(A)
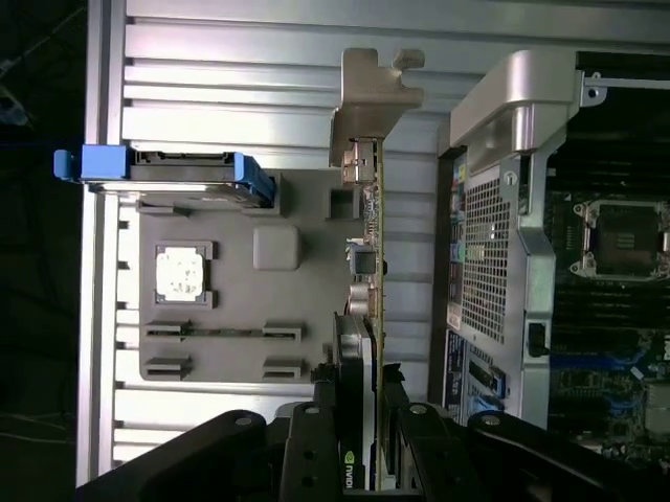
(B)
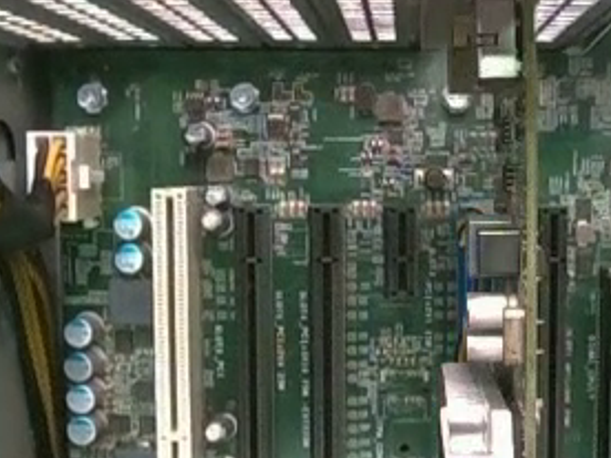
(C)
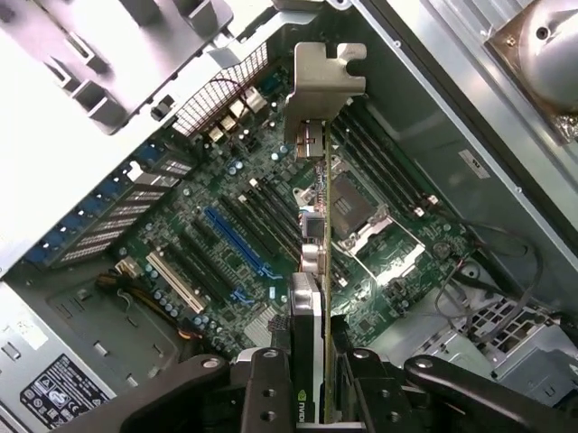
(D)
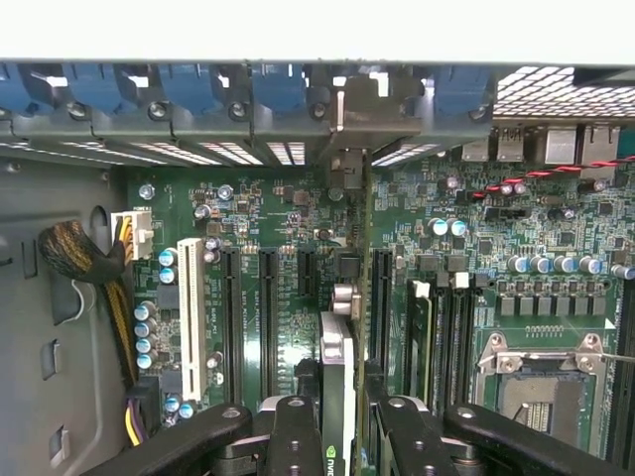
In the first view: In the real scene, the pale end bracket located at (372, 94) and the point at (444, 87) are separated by 32 cm, point to point.
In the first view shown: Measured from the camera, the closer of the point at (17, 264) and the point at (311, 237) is the point at (311, 237).
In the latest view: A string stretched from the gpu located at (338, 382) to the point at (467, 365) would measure 12 cm.
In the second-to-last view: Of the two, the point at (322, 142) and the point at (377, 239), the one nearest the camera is the point at (322, 142).
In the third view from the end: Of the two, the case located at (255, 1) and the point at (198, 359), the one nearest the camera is the case located at (255, 1).
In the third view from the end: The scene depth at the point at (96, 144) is 25 cm.
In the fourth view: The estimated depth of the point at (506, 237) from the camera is 22 cm.
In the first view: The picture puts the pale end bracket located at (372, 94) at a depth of 12 cm.
